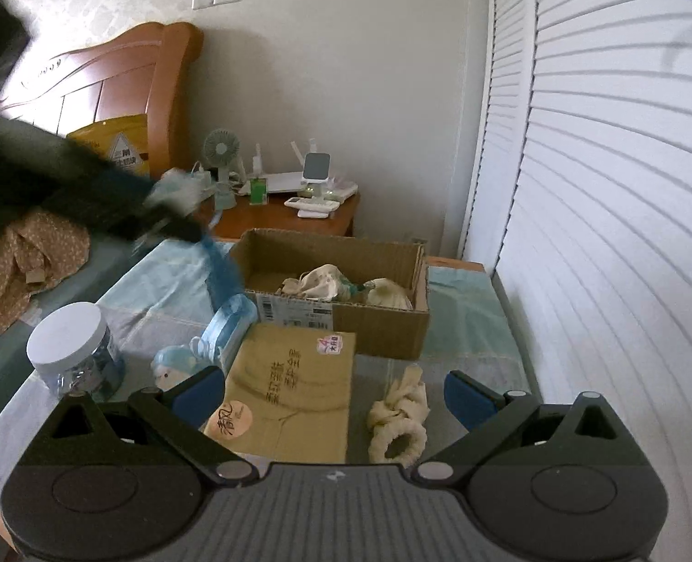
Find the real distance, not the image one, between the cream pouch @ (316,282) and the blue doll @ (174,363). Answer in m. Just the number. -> 0.179
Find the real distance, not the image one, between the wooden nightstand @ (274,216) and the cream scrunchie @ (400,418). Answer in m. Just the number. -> 0.658
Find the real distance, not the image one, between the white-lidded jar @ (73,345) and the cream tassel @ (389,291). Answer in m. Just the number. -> 0.342
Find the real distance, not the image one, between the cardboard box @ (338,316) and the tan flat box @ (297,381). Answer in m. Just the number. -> 0.096
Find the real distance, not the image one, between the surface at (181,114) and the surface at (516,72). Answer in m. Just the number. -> 0.877
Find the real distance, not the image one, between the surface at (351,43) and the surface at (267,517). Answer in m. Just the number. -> 1.042
